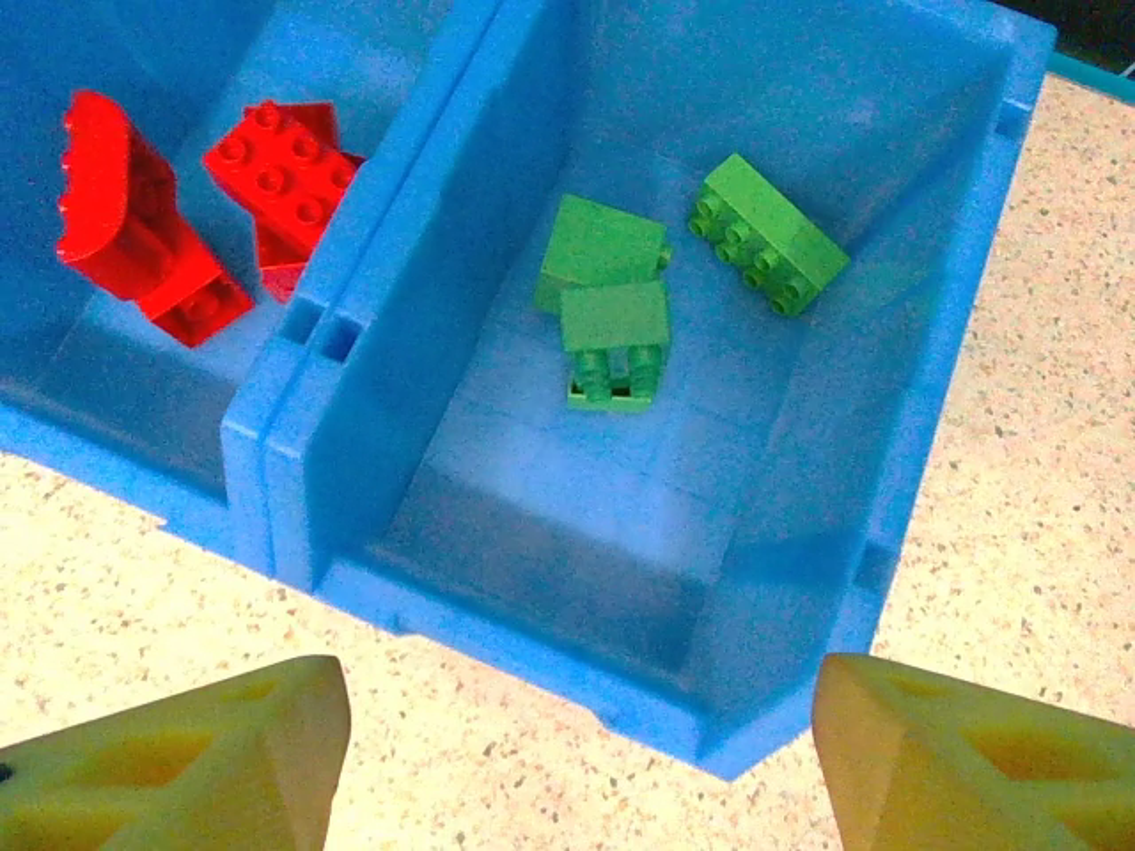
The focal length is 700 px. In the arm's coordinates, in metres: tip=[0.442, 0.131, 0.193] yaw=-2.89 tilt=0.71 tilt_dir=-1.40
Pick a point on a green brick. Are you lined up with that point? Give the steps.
Green brick: at (754, 229)
Spot straight below the gripper: (549, 644)
Offset right in the picture ≈ 0.080 m
Offset up in the picture ≈ 0.154 m
Picture right, in the arm's axes = (cos(yaw), sin(yaw)) = (cos(-2.89), sin(-2.89)) = (-0.969, -0.249)
Picture up, in the arm's axes = (-sin(yaw), cos(yaw)) = (0.249, -0.969)
Move = offset right × picture right + offset up × picture up = 0.080 × (-0.969, -0.249) + 0.154 × (0.249, -0.969) = (-0.039, -0.169) m
Target = tip + move = (0.442, 0.131) + (-0.039, -0.169) = (0.403, -0.038) m
Distance to move = √((-0.039)² + (-0.169)²) = 0.173 m
Lined up (within 0.02 m)? 0.173 ≥ 0.02, so no
